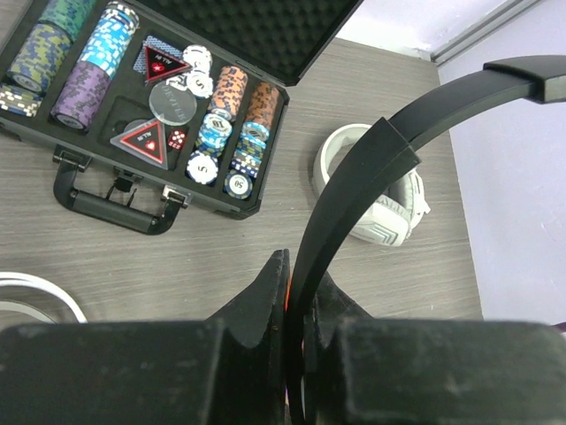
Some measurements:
Question: How much larger is the depth of the surface at (x=240, y=234) than that of the surface at (x=141, y=114), in cm? Say it as you would aloud.
Answer: seven centimetres

Question: How far is the surface at (x=240, y=234) away from the surface at (x=260, y=305), in cm? Say it as you would aloud.
Answer: forty-eight centimetres

Question: Estimate the camera's range to the surface at (x=149, y=355). Use cm. Say it as you would aloud.
Answer: three centimetres

Question: What depth would a depth sensor at the camera report for the surface at (x=260, y=305), in cm? Say it as you would aloud.
Answer: nine centimetres

